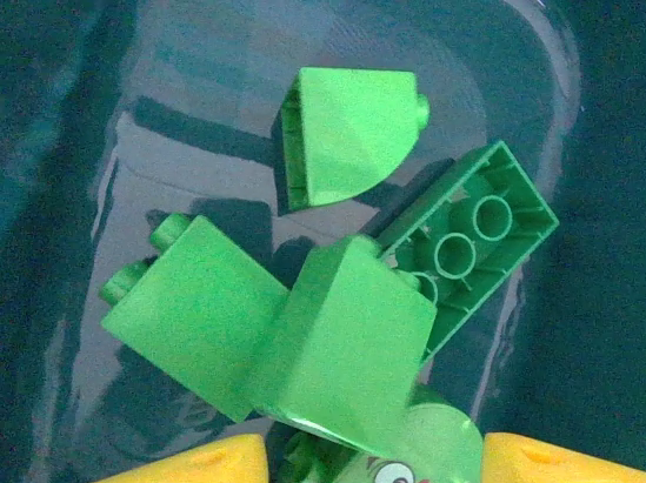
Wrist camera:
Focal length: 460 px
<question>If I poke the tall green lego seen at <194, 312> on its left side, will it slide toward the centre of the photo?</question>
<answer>Yes.</answer>
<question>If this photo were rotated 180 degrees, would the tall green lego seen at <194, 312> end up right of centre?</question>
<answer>Yes.</answer>
